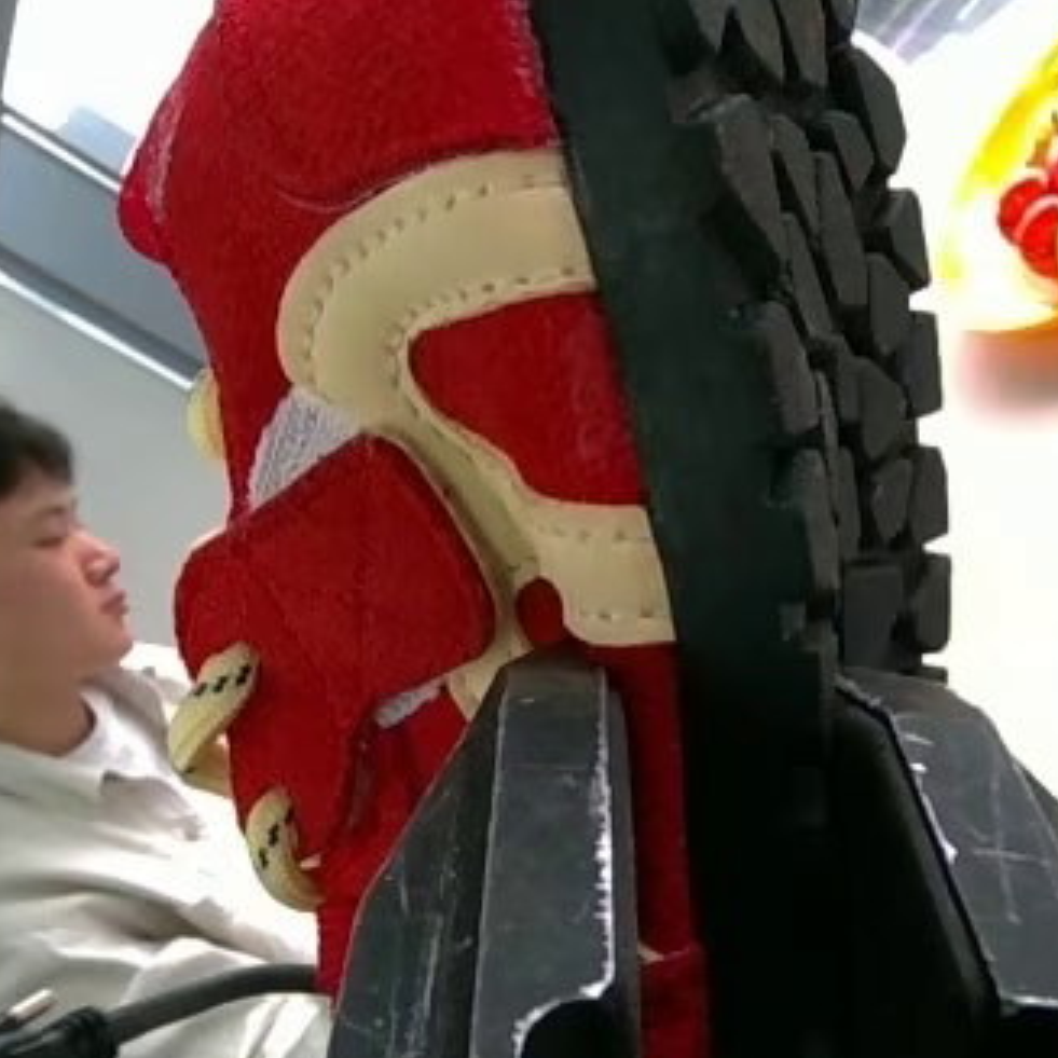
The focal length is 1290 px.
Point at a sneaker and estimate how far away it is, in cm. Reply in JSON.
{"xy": [519, 205], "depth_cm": 8.3}
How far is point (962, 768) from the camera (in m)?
0.07
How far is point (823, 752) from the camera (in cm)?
8.2
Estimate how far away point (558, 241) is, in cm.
8.3
